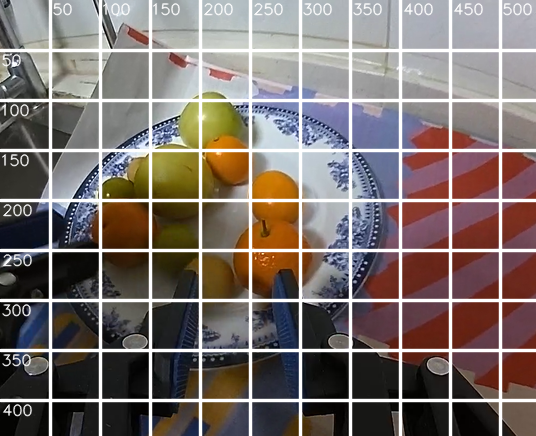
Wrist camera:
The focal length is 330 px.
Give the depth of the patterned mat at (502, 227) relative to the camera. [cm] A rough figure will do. 19
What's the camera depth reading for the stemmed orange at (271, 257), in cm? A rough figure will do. 16
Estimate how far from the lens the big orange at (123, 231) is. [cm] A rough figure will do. 18
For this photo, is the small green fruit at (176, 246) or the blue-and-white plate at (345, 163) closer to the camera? small green fruit
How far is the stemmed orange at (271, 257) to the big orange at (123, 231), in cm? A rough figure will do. 9
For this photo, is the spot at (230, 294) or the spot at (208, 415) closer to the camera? spot at (208, 415)
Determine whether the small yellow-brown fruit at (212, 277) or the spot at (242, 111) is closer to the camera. small yellow-brown fruit at (212, 277)
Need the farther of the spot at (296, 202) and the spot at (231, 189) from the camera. spot at (231, 189)
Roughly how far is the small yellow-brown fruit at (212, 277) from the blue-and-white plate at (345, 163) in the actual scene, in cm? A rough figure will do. 12
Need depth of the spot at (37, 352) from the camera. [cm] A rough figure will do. 16
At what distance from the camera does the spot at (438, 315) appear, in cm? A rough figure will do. 16
